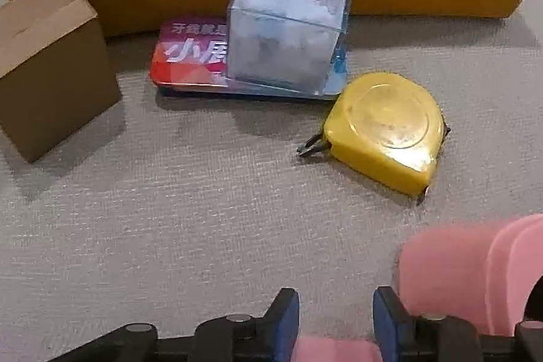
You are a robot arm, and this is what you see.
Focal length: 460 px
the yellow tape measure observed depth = 20.0 centimetres
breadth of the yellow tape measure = 5.2 centimetres
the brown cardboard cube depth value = 14.3 centimetres
